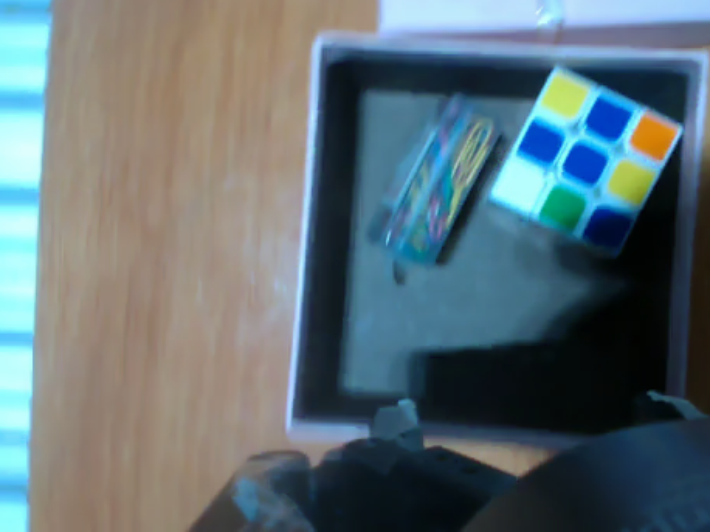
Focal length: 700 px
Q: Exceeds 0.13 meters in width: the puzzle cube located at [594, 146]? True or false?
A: False
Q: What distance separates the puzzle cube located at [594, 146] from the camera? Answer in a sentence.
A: From the lens, the puzzle cube located at [594, 146] is about 272 millimeters away.
